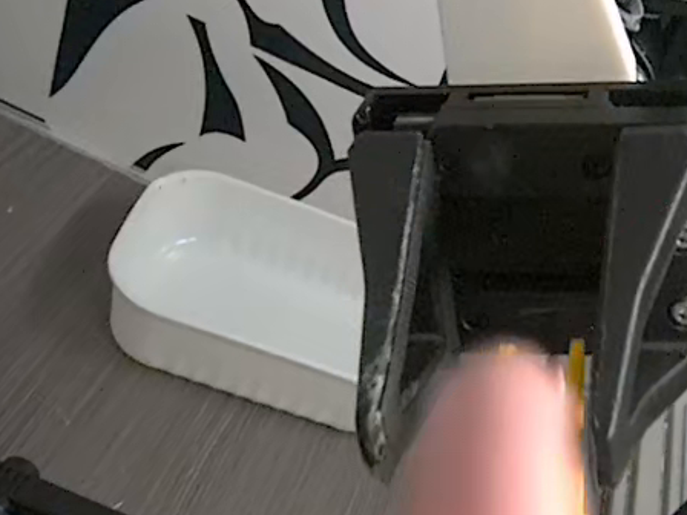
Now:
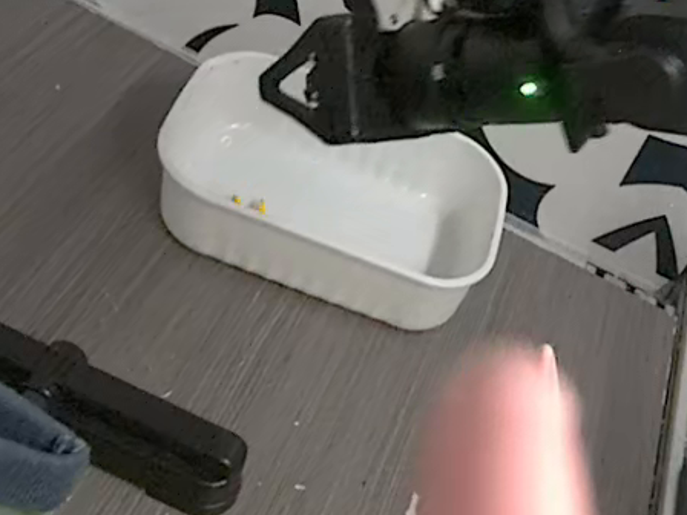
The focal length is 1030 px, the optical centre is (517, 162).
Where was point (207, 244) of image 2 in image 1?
[156, 356]
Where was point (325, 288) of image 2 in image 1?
[272, 394]
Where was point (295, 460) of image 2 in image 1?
out of view
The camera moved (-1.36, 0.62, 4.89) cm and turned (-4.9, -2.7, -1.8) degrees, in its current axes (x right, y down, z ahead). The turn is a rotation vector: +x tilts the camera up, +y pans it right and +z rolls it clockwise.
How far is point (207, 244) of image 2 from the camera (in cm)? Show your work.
Same point in image 1: (156, 356)
Lens distortion: small, but non-square pixels can throw off triangulation
Depth ≈ 71.2 cm
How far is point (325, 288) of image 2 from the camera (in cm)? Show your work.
Same point in image 1: (272, 394)
Lens distortion: small, but non-square pixels can throw off triangulation
Depth ≈ 72.5 cm
